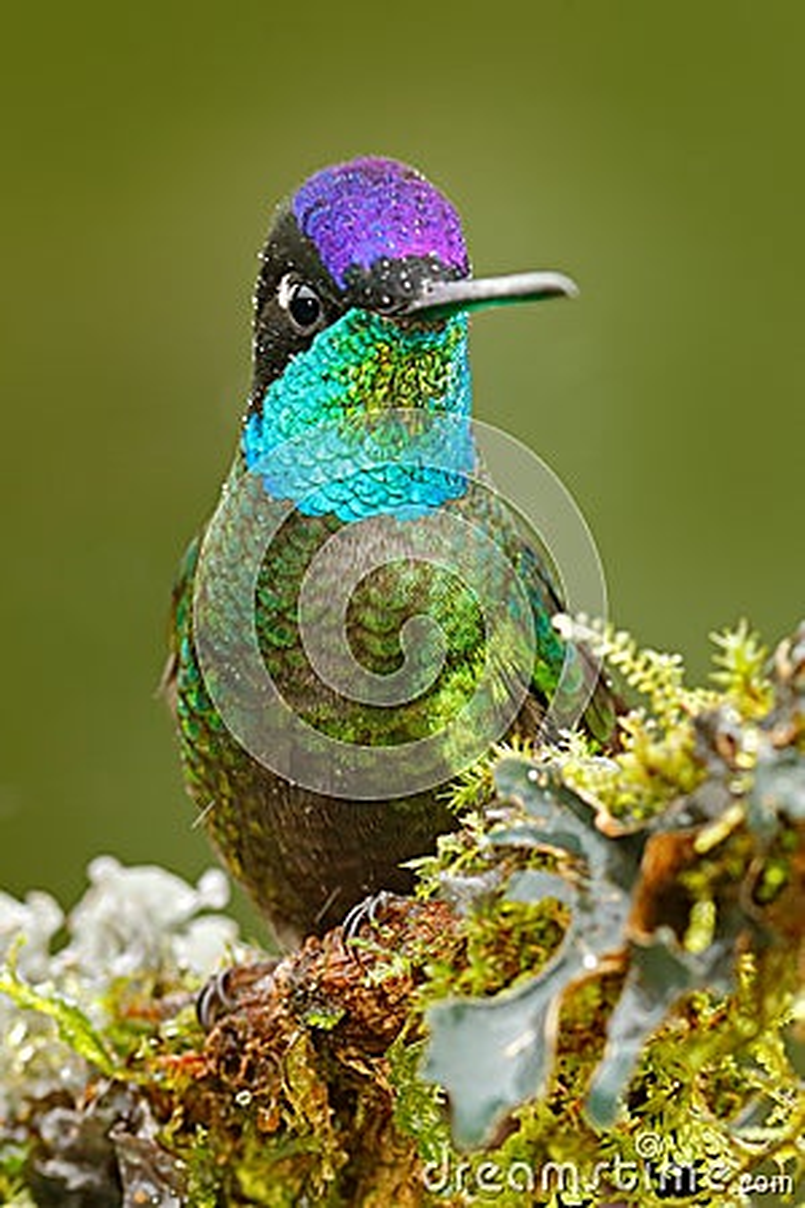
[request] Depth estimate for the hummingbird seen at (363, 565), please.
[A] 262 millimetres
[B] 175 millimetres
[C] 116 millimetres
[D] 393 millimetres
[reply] A
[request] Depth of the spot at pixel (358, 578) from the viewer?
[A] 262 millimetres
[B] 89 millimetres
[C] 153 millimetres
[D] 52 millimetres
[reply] A
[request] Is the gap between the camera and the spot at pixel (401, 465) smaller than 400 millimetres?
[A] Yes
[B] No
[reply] A
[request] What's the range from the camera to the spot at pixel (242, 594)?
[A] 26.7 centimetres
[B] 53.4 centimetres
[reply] A
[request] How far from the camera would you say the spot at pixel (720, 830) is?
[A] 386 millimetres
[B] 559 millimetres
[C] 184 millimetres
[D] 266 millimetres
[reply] C
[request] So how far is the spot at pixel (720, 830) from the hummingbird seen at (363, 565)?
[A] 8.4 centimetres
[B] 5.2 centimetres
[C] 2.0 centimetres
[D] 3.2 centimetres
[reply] A
